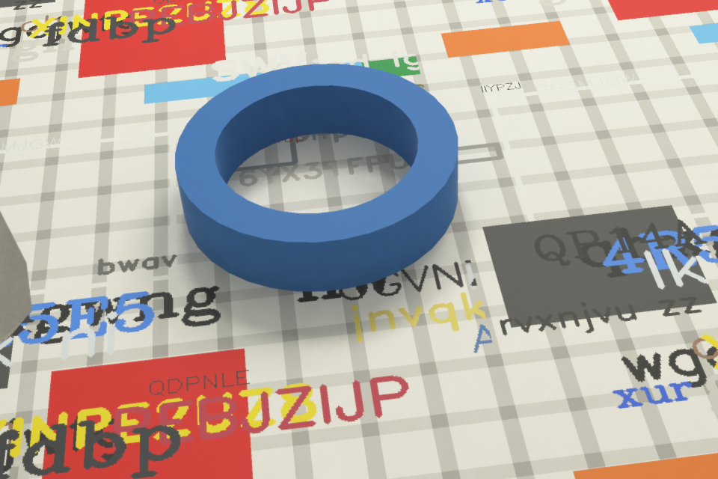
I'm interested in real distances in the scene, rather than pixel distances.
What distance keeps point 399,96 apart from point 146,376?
150mm

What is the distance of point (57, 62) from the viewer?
544 millimetres

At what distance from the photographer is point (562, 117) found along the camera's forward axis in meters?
0.498

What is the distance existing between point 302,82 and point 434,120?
58 millimetres

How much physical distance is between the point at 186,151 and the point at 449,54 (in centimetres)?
14.0

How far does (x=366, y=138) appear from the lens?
0.494m

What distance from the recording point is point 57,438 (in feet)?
1.275

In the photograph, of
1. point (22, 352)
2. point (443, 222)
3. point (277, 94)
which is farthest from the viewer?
point (277, 94)

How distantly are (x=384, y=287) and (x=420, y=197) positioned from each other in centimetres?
3.5

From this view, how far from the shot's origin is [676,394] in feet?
1.278

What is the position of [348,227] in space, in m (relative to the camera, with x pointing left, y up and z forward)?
(0.004, 0.004, 0.420)

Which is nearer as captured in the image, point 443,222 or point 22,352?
point 22,352

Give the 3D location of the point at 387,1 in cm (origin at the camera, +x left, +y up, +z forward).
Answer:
(-1.3, 11.2, 56.9)

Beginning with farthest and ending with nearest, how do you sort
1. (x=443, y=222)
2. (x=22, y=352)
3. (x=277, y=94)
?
(x=277, y=94)
(x=443, y=222)
(x=22, y=352)

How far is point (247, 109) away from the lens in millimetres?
474

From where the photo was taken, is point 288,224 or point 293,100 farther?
point 293,100

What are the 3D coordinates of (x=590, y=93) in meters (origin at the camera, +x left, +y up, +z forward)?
(-0.097, 0.061, 0.509)

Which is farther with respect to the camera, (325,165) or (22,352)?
(325,165)

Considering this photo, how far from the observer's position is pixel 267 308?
1.398 ft

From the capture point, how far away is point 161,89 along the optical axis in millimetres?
525

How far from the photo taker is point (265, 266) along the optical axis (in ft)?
1.401

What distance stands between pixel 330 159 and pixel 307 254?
0.251 ft

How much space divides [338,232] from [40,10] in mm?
239
